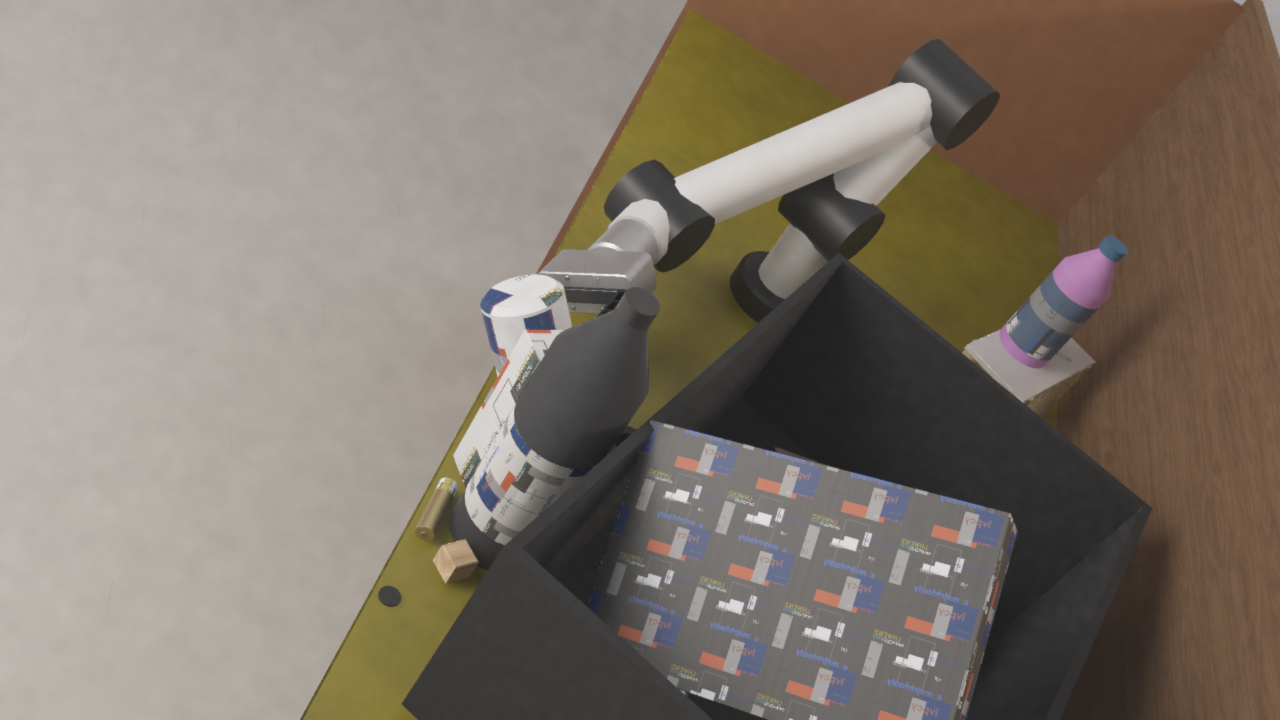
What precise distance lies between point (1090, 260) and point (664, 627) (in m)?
0.80

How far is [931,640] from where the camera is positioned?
981 mm

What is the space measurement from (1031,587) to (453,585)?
2.073 ft

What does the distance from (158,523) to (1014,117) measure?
4.592 feet

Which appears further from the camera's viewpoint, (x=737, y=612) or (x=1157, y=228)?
(x=1157, y=228)

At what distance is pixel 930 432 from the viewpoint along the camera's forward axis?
1.44 metres

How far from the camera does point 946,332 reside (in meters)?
1.83

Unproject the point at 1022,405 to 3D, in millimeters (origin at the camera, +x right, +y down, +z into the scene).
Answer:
(383, 46, 1375)

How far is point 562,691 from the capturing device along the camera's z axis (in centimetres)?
98.6

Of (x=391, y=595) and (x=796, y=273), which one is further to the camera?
(x=796, y=273)

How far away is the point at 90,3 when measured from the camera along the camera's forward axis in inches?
102.44

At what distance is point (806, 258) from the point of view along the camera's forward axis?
1.61m

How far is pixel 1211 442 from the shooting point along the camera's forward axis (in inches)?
55.76

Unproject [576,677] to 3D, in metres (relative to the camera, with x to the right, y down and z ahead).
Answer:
(-0.045, 0.225, 0.972)

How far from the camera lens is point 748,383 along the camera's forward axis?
4.917 ft

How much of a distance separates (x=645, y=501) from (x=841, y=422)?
1.493 feet

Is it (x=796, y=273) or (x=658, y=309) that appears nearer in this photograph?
(x=658, y=309)
